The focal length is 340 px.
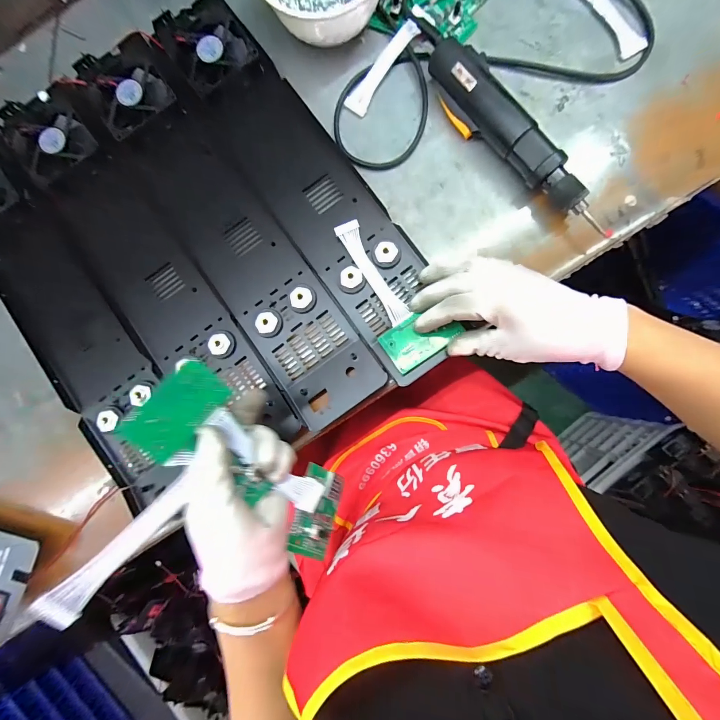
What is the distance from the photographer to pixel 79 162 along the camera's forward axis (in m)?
0.367

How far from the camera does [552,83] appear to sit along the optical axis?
0.361m

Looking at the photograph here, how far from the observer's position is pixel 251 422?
0.298 meters

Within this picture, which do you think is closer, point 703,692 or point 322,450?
point 703,692

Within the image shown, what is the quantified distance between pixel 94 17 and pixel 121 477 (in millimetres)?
545

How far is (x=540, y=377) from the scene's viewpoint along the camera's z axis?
109.7 centimetres

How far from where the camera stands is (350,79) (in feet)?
1.249

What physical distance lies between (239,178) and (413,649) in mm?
431

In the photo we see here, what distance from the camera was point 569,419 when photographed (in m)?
1.040

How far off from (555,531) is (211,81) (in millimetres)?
528

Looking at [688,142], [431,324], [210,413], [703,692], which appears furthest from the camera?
[688,142]

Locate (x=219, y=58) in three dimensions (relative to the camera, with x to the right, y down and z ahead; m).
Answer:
(-0.152, -0.325, 0.366)

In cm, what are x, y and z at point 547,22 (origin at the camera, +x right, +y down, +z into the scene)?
(20.4, -36.7, 36.9)

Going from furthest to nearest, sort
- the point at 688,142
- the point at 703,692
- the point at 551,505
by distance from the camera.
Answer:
the point at 688,142 > the point at 551,505 > the point at 703,692

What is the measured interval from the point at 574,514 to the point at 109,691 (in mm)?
1415

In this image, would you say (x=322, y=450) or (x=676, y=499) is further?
(x=676, y=499)

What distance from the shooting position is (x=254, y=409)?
0.299 metres

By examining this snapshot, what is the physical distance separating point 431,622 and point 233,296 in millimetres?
329

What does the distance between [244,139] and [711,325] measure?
917 millimetres

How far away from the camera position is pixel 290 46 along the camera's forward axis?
1.253 feet

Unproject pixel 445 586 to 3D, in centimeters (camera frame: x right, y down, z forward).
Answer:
(5.4, 14.4, 21.6)

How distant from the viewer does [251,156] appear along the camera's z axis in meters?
0.371

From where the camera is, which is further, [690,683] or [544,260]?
[544,260]
